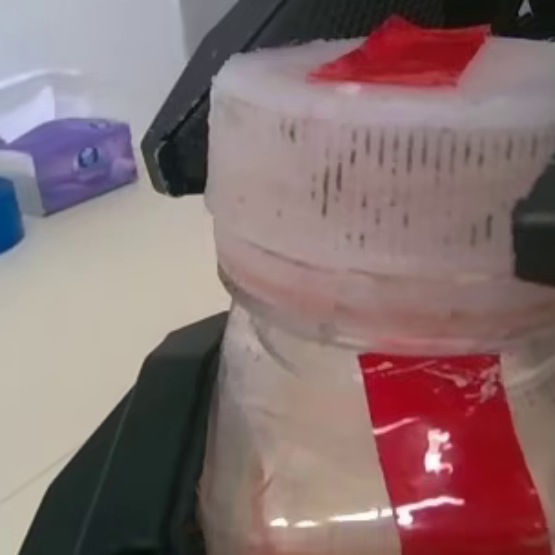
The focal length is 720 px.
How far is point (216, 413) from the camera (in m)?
0.069
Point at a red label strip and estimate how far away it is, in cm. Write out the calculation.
Pixel: (466, 501)
Edges: (400, 537), (543, 514)
Size in the image = √((543 - 400)² + (537 - 514)²) = 145 px
Physical size ≈ 1.1 cm
Depth = focal length × physical size / size in the image = 720 × 1.1 / 145 = 5.5 cm
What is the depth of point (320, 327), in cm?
6.2
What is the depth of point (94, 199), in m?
0.675
